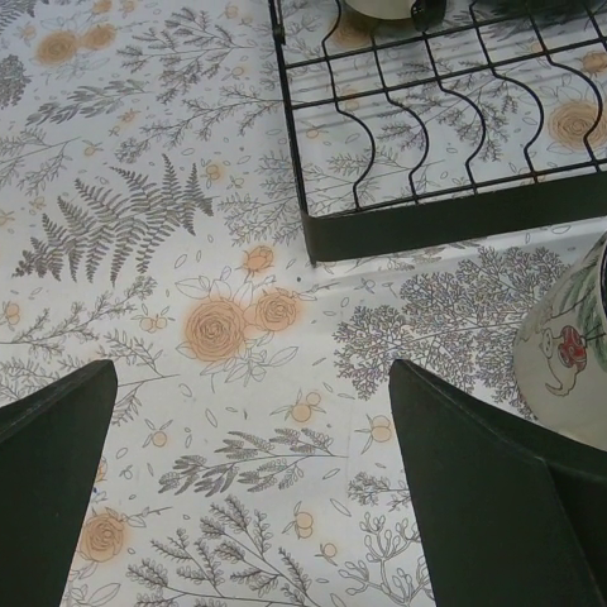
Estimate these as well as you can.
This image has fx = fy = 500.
how much further forward from the fingertips to the green-lined mug
Reply in plain English.
Answer: Approx. 0.036 m.
Compute the lateral displacement of the green-lined mug from the center of the fingertips. Reply in plain English.
Answer: It comes to 0.135 m to the right.
In the approach direction, what's the distance between the fingertips and the dish rack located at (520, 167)? Reply in plain English.
Answer: That'd be 0.201 m.
